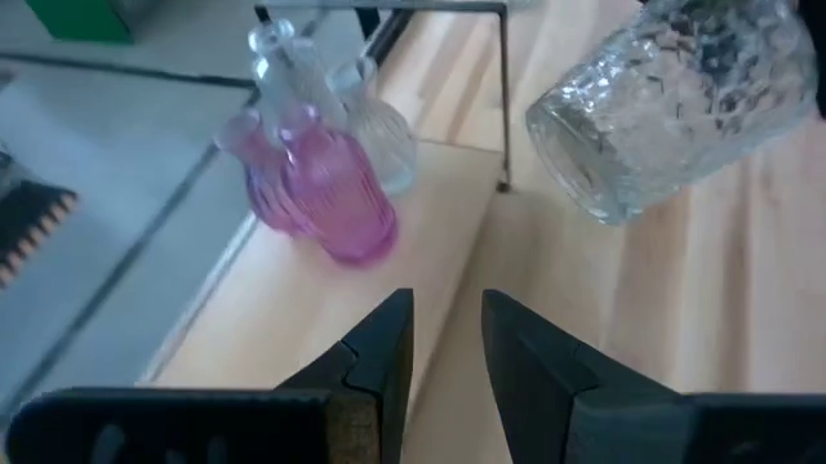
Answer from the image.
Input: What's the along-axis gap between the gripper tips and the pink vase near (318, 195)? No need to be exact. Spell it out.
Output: Seventeen centimetres.
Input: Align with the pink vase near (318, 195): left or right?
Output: Left.
